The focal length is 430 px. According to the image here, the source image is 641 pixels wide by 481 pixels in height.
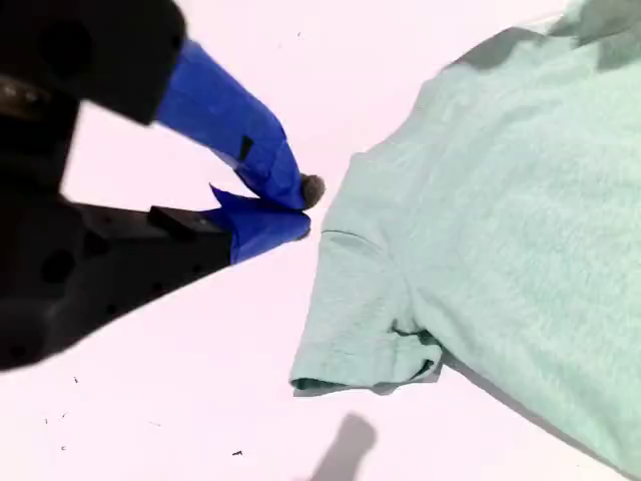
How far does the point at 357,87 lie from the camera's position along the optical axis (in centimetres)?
30.9

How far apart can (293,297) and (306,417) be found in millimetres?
63

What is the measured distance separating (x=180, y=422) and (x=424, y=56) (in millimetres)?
275

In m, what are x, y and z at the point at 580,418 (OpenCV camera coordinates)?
(0.074, 0.064, 0.138)

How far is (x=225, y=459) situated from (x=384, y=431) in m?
0.071

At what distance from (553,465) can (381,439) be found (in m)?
0.057

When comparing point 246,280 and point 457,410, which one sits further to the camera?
point 246,280

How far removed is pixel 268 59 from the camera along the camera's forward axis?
0.391 m

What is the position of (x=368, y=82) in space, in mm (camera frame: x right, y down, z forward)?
(18, -115, 304)

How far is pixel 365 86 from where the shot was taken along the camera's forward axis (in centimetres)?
30.4

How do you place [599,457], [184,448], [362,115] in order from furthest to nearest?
[362,115]
[184,448]
[599,457]

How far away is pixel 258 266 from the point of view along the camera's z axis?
24.3 cm

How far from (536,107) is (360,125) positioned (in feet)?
0.355

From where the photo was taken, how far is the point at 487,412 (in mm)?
151

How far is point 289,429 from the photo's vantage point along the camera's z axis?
0.178 meters

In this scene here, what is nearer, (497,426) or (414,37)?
(497,426)

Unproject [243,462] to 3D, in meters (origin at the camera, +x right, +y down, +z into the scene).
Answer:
(-0.040, 0.103, 0.179)

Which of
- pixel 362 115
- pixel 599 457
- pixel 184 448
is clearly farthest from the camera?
pixel 362 115

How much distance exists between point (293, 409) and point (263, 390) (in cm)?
1.9

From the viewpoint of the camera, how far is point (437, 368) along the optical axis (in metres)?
0.167

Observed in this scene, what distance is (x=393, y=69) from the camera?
0.983 ft

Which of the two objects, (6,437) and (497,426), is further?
(6,437)

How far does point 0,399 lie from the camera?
0.885 feet
